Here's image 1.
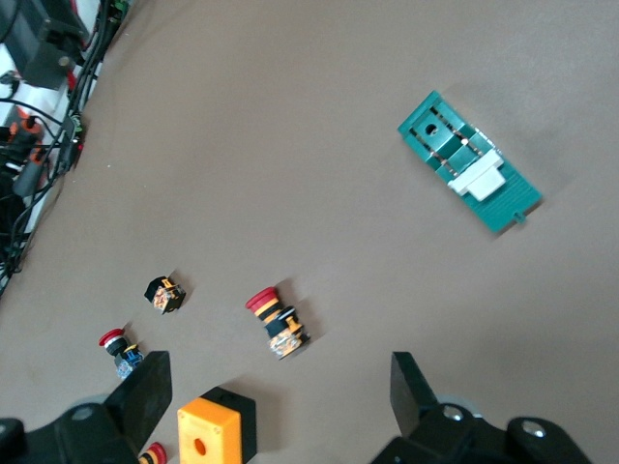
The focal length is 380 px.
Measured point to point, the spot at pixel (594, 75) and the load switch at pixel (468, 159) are 10 centimetres apart.
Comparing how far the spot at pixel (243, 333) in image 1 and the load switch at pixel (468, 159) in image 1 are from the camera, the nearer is the load switch at pixel (468, 159) in image 1.
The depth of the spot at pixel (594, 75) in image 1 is 27 centimetres.
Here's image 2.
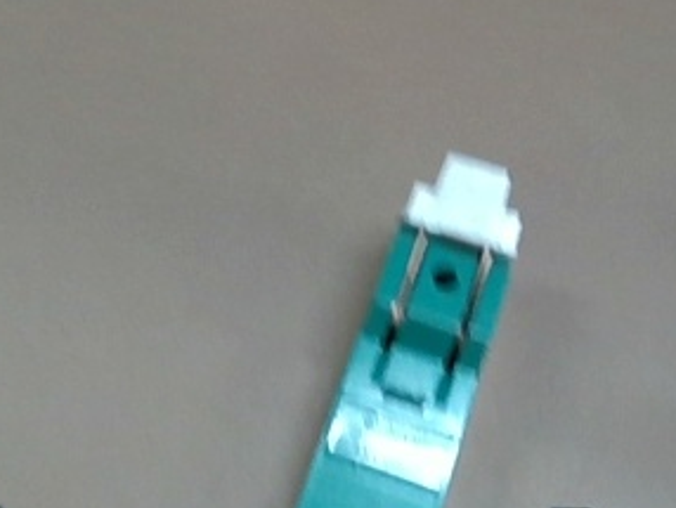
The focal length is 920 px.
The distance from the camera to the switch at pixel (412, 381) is 30 centimetres.
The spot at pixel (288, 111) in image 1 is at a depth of 40 centimetres.
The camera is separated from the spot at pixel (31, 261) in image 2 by 34 centimetres.
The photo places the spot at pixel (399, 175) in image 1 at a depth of 35 centimetres.
